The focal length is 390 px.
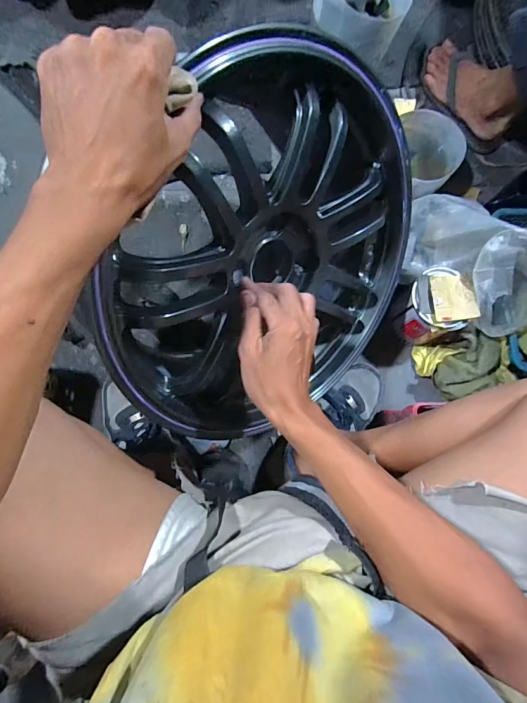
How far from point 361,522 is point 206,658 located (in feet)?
0.521

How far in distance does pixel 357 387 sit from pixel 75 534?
498 millimetres

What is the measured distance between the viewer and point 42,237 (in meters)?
0.220

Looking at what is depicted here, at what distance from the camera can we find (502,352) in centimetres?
68.9

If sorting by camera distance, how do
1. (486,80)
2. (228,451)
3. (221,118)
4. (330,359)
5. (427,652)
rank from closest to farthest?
(427,652) → (221,118) → (330,359) → (228,451) → (486,80)

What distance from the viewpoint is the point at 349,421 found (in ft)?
2.145

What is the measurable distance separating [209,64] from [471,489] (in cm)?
45.9

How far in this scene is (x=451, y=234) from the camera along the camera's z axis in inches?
25.62

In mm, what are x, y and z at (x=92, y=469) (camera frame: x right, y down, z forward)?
(-147, 102, 332)

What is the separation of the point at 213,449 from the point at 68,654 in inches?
14.41

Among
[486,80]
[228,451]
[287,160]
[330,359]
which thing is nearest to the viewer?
[287,160]

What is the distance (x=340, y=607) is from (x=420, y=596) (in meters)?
0.065

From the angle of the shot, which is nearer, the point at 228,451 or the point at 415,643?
the point at 415,643

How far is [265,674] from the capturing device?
0.219 m

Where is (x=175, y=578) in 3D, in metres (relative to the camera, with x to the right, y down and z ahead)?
(-0.078, 0.201, 0.341)

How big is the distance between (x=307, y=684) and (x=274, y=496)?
20.0 cm

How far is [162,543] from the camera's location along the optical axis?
0.347m

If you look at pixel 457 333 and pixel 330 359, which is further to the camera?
pixel 457 333

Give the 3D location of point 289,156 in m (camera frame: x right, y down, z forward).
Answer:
(0.026, -0.198, 0.390)

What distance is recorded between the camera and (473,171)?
82.1 cm

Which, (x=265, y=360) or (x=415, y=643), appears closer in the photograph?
(x=415, y=643)

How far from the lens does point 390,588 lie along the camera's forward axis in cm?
32.1

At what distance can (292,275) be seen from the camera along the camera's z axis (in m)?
0.495
